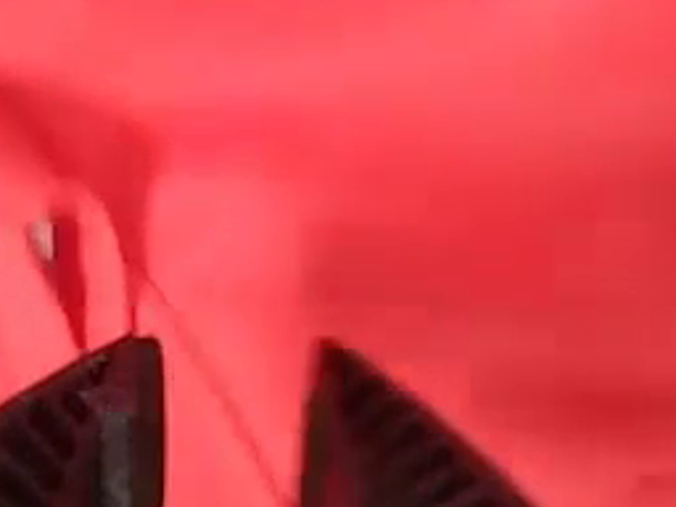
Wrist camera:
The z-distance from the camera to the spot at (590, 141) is 16.7 cm.
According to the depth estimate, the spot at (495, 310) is 17.7 cm from the camera.
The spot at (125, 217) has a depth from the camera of 17.0 cm.
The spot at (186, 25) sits 15.9 cm from the camera.
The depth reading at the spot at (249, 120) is 16.5 cm.
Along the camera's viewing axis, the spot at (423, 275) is 17.6 cm out.
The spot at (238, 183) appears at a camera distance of 17.0 cm.
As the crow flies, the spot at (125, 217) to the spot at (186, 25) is 3.0 cm.
